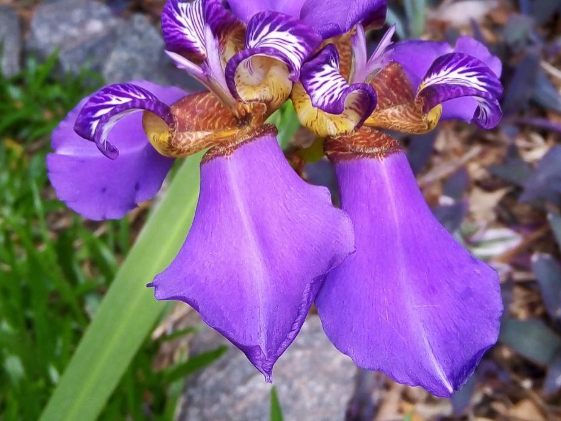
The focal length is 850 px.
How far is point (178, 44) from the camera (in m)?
0.201
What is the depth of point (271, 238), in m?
0.176
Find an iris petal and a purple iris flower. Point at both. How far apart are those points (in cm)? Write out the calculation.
Iris petal: at (403, 277), depth ≈ 18.0 cm
Purple iris flower: at (260, 191), depth ≈ 18.2 cm
Gap in the image plane ≈ 3.5 cm
Depth gap = 18.2 − 18.0 = 0.2 cm
Distance = √(gap in the image plane² + depth gap²) = √(3.5² + 0.2²) = 3.5 cm
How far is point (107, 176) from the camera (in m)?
0.218
